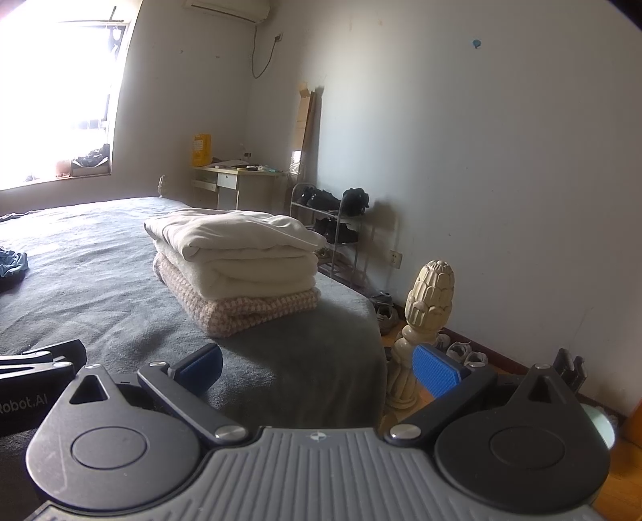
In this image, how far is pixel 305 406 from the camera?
37.1 cm

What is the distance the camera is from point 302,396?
376mm

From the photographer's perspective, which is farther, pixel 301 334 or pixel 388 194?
pixel 388 194

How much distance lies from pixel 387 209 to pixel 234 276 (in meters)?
1.354

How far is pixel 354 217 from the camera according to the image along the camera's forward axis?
1642 millimetres

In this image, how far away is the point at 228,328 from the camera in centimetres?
43.4

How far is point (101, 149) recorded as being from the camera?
1.986 meters

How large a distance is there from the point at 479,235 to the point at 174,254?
131.3cm

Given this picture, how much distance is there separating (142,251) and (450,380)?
0.805m

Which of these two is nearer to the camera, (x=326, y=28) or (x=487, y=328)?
(x=487, y=328)

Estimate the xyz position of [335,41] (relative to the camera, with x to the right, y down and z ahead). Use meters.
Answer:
(0.121, -1.619, 1.609)

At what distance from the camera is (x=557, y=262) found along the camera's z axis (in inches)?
40.30

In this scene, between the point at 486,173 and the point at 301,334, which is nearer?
the point at 301,334

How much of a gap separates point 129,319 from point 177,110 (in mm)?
2260

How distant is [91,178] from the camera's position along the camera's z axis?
173.8 cm

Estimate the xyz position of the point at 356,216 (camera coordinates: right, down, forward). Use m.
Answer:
(0.210, -0.330, 1.624)

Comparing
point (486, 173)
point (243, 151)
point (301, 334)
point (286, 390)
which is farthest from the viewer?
point (243, 151)

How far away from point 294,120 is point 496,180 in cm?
148.2

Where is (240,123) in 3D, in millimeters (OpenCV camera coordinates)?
(-682, -1345, 2351)

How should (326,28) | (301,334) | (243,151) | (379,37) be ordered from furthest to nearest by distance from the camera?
1. (243,151)
2. (326,28)
3. (379,37)
4. (301,334)

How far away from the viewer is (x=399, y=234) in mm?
1604

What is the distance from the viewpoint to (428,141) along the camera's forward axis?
1362 mm

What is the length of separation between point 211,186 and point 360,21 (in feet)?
5.206
